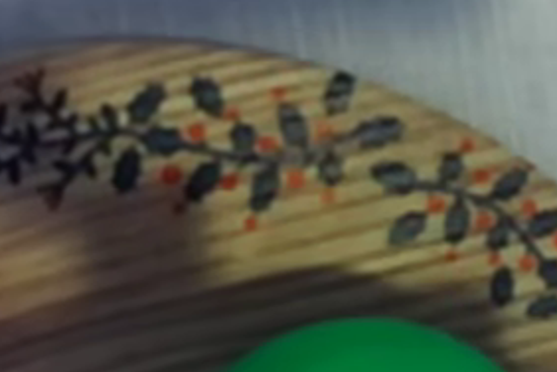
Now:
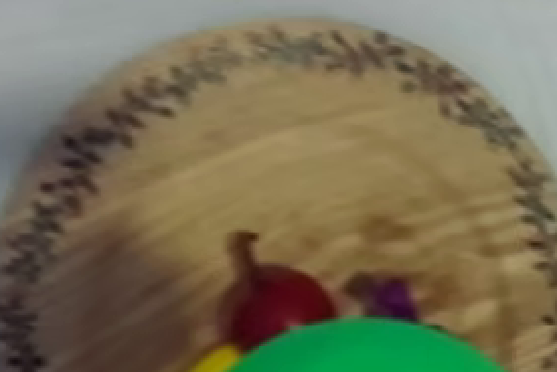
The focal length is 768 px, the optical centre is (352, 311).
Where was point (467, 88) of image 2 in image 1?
[551, 210]
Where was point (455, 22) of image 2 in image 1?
[533, 24]
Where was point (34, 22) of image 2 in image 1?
out of view
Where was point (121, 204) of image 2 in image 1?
out of view
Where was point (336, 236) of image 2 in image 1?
out of view
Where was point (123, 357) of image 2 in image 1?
out of view
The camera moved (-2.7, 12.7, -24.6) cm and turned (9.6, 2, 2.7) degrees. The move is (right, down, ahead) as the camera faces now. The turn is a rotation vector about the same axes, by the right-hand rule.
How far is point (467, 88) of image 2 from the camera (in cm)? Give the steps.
Same point in image 1: (551, 210)
Lens distortion: too large to triangulate
Estimated depth ~ 40.9 cm
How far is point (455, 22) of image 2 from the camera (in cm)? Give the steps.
Same point in image 1: (533, 24)
Lens distortion: too large to triangulate
Estimated depth ~ 41.6 cm
